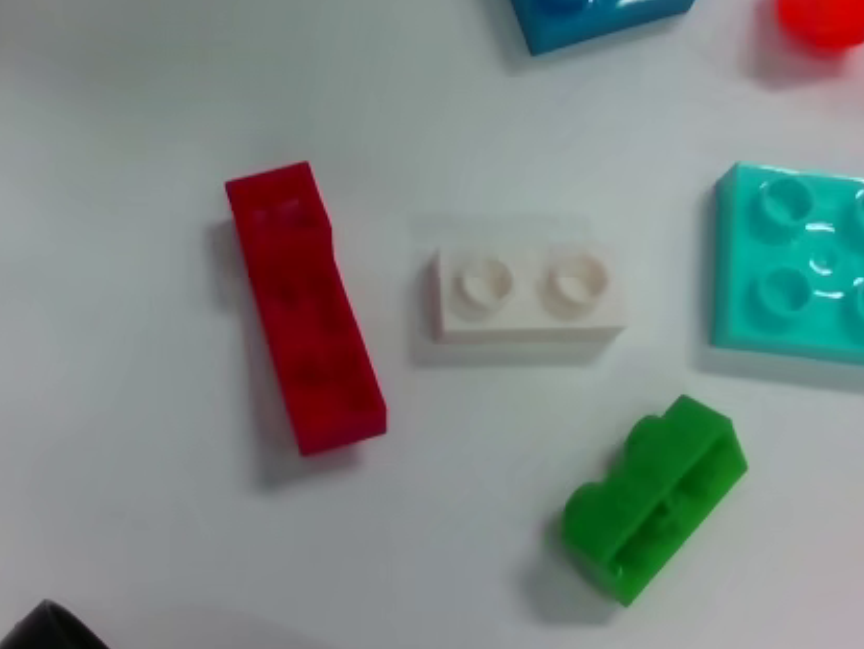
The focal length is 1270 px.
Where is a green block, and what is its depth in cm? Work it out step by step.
Location: (627, 520)
Edge pixels: (585, 568), (719, 414)
Size in the image = √((719 − 585)² + (568 − 414)²) = 204 px
Real size ≈ 3.2 cm
Depth = focal length × real size / size in the image = 1270 × 3.2 / 204 = 19.9 cm
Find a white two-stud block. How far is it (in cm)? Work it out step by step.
Location: (516, 291)
Edge pixels: (437, 292), (622, 292)
Size in the image = 622 − 437 = 185 px
Real size ≈ 3.1 cm
Depth = focal length × real size / size in the image = 1270 × 3.1 / 185 = 21.3 cm
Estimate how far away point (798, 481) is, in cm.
21.5
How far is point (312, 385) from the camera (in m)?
0.212
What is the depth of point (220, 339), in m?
0.222
